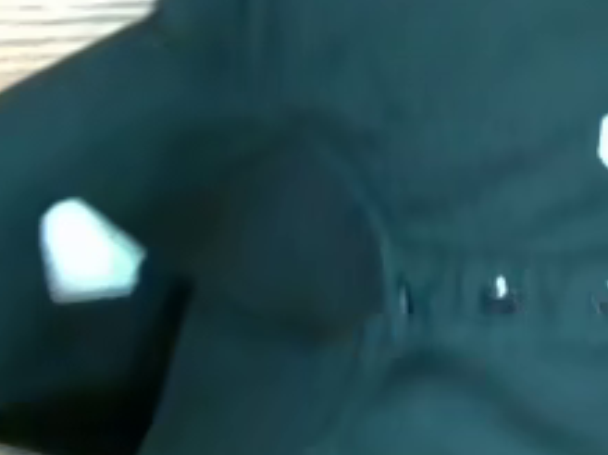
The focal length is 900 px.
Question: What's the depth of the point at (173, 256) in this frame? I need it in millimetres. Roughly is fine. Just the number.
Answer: 305

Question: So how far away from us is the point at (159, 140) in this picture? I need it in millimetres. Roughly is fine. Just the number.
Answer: 300

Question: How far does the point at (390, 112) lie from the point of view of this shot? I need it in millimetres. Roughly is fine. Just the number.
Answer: 298

